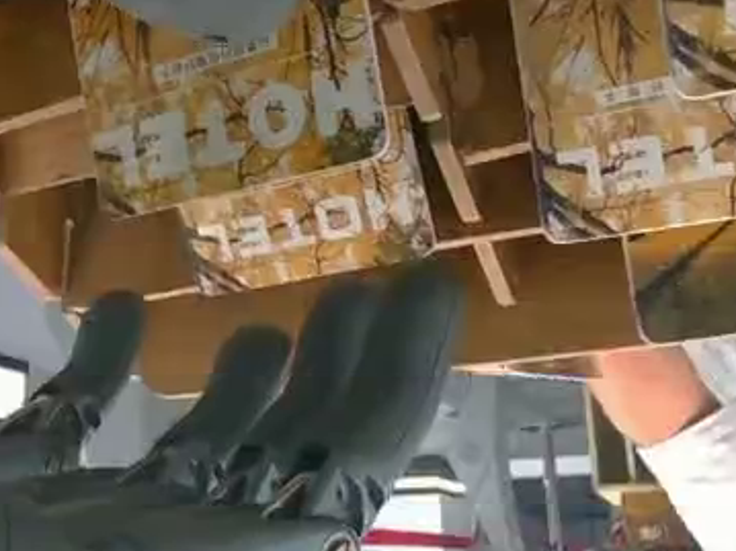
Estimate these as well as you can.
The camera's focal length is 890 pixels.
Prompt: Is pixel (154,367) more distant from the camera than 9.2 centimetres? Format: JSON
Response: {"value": true}

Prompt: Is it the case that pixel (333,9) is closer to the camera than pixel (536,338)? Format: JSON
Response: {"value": true}

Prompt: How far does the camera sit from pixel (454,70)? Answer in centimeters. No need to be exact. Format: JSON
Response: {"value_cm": 16}

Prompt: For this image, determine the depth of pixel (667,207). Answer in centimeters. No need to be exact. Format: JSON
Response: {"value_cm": 15}

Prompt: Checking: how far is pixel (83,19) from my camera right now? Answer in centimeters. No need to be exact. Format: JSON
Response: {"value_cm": 15}

